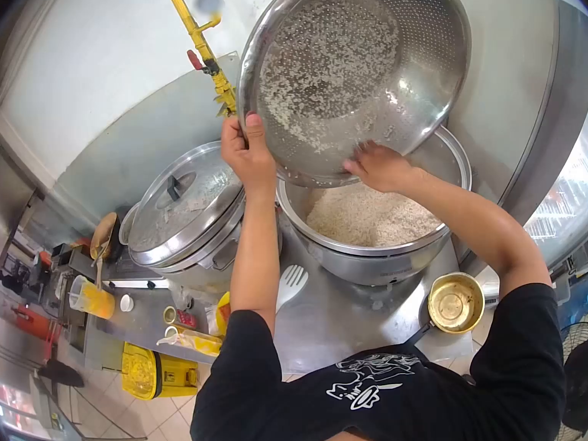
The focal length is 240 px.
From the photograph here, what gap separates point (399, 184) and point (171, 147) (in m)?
0.853

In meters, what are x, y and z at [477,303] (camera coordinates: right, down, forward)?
(0.583, 0.261, 0.545)

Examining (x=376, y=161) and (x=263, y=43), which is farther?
(x=376, y=161)

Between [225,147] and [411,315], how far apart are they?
71.4 cm

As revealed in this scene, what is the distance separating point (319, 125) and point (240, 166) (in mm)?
292

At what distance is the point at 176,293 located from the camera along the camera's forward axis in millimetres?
867

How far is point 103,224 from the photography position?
1169 millimetres

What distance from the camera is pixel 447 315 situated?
598 mm

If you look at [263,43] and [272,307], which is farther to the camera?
[272,307]

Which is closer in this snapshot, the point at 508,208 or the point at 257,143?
the point at 257,143

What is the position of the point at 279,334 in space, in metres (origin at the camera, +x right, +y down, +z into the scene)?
(-0.052, 0.380, 0.720)

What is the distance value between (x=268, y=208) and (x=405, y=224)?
38.1cm

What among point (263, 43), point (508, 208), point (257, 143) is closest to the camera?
point (263, 43)

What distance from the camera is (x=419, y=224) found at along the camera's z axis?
1.788ft

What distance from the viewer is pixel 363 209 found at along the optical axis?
0.570 metres

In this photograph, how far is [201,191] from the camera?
0.534 m

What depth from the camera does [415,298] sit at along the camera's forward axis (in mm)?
674

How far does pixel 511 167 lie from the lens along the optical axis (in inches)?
13.51

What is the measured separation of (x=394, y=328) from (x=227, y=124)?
28.00 inches

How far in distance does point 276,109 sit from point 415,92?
33.6 centimetres

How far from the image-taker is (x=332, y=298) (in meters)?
0.780

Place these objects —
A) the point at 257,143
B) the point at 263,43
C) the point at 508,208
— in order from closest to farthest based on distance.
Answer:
the point at 263,43 < the point at 257,143 < the point at 508,208

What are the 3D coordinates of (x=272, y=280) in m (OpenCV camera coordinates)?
(-0.038, 0.103, 0.398)
